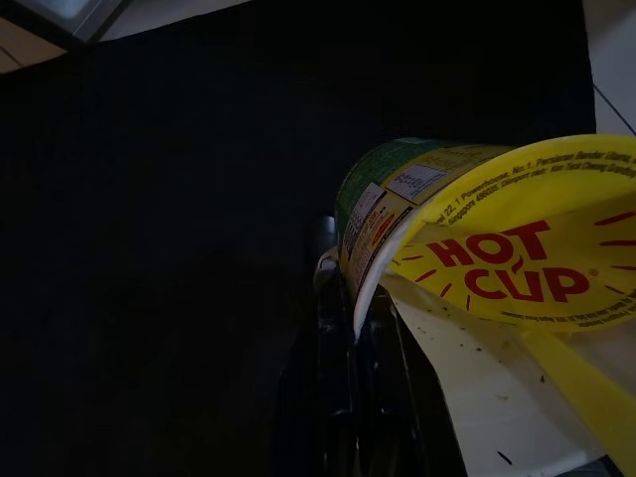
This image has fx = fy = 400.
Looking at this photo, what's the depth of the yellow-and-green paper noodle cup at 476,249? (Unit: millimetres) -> 135
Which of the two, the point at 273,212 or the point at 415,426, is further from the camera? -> point at 273,212
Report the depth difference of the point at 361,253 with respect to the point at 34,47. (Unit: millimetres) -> -470
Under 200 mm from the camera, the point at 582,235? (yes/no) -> yes
